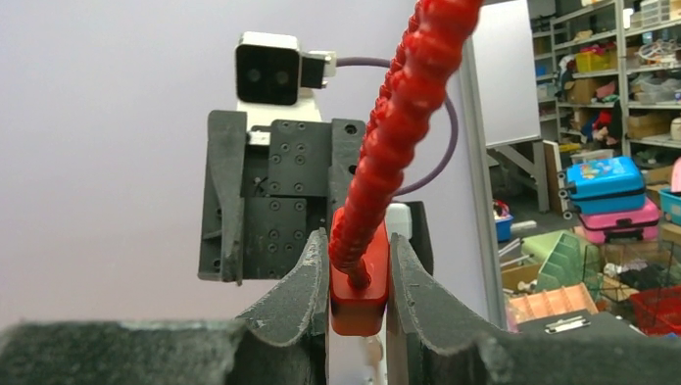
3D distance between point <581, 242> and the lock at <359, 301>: 2389 millimeters.
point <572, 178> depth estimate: 2550 millimeters.
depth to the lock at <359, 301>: 110 millimeters.
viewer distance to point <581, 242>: 2129 millimeters.
